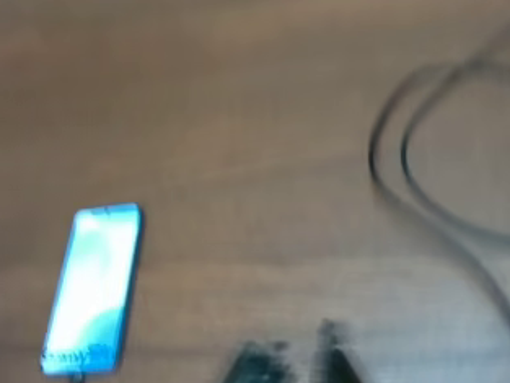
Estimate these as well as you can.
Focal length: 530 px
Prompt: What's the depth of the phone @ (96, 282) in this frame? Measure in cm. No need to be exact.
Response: Somewhere near 49 cm.

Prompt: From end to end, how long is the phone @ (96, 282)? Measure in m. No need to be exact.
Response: I'd say 0.16 m.

